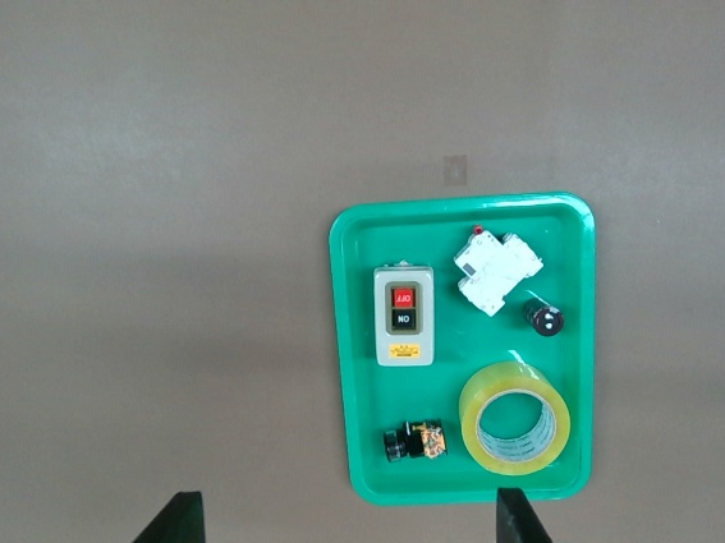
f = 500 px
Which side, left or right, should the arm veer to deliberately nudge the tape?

right

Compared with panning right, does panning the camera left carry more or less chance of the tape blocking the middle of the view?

less

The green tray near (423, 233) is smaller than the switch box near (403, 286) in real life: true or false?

false

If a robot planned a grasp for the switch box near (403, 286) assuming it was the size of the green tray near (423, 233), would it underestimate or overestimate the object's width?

overestimate

